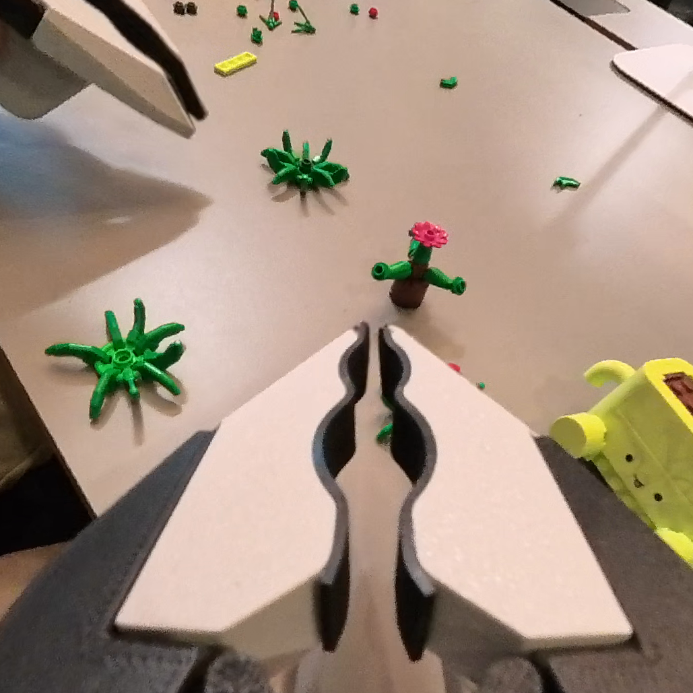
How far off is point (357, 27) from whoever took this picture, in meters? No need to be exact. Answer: 0.43
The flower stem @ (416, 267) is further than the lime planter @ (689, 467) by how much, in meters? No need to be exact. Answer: 0.06
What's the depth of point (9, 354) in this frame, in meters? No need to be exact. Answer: 0.19
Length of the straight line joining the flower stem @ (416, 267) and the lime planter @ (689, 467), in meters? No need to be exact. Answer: 0.13
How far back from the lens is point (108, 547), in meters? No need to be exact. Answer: 0.07
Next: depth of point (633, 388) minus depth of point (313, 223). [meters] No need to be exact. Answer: -0.09
